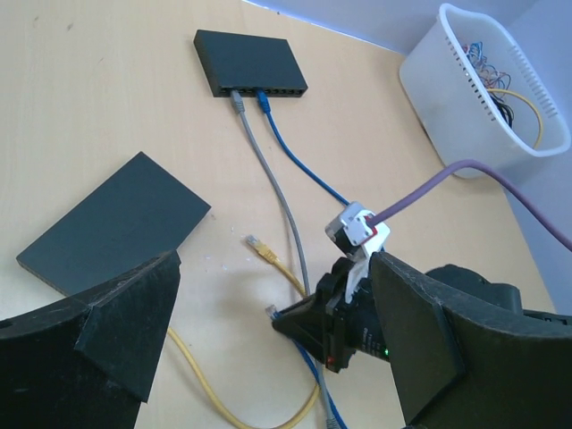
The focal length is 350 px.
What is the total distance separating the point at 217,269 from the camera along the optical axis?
40.0 cm

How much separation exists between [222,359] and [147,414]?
0.273ft

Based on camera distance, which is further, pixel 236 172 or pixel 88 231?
pixel 236 172

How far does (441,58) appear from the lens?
2.093ft

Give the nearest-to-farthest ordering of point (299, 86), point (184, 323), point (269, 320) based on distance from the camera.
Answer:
1. point (184, 323)
2. point (269, 320)
3. point (299, 86)

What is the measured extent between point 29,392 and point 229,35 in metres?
0.545

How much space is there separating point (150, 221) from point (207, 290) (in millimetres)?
97

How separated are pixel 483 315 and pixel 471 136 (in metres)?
0.644

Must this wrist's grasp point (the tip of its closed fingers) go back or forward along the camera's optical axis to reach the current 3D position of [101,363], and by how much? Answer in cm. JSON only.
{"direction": "back", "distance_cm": 6.1}

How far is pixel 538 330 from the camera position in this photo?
6.3 centimetres

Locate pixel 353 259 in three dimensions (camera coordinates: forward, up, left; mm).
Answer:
(303, -34, -56)

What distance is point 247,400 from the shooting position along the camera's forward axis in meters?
0.361

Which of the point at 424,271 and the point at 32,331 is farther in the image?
the point at 424,271

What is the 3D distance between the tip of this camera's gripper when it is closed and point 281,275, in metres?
0.292

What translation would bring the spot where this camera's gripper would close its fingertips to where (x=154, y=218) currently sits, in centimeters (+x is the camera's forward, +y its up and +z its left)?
(21.1, 1.7, 13.3)

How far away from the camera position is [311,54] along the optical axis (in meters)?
0.633

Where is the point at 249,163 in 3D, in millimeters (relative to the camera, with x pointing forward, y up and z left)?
(476, 77, 53)

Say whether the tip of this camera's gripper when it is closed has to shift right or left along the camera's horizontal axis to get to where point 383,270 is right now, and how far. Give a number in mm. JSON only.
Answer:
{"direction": "right", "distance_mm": 42}

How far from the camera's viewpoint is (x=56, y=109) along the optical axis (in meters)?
0.377

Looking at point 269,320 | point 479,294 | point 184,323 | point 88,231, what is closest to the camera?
point 479,294

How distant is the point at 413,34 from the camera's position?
76.6cm

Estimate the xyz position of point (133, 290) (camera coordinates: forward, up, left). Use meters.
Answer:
(0.106, -0.021, 0.047)

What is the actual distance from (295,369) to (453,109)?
21.18 inches

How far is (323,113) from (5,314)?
1.610 ft

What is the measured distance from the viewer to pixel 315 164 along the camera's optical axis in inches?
21.04

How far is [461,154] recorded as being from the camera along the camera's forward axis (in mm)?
662

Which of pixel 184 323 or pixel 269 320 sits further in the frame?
pixel 269 320
